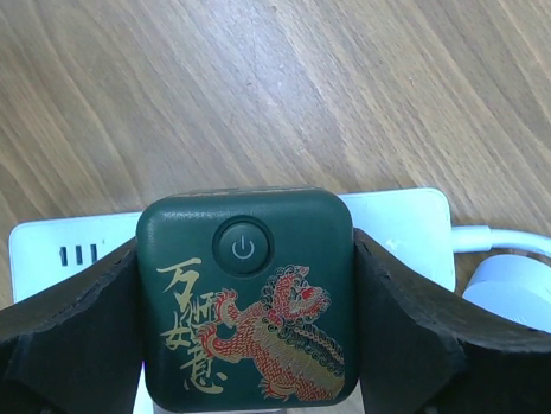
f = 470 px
The real-world width of the green plug-in adapter near (248, 290) is close to 5cm.
Checking the green plug-in adapter near (248, 290) against the white power strip near (409, 220), the farther from the camera turns out to be the white power strip.
